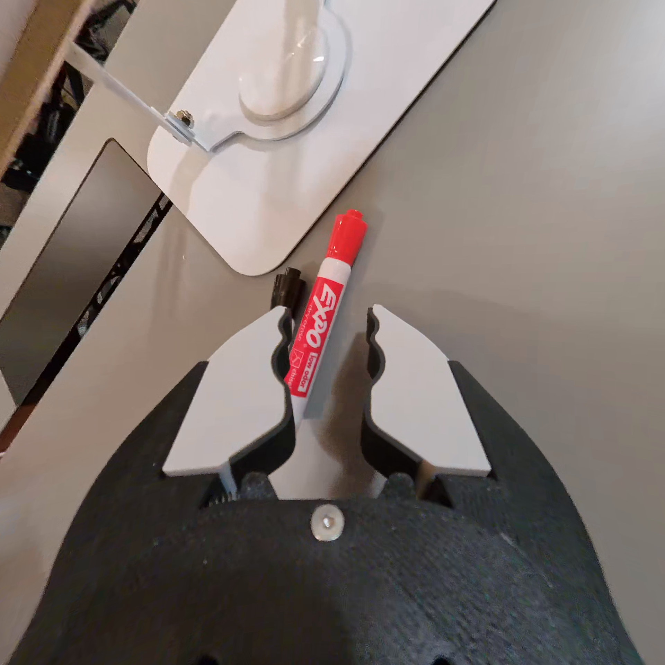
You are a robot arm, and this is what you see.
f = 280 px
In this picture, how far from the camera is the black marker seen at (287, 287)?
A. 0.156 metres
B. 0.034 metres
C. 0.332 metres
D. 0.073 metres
A
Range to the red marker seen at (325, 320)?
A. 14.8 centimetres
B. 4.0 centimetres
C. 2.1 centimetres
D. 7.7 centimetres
A
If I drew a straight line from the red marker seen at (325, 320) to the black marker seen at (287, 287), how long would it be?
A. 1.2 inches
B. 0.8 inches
A
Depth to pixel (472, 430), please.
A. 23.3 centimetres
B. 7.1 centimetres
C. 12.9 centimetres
B
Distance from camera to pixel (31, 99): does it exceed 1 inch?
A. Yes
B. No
A
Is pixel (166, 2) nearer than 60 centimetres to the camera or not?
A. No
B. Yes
B
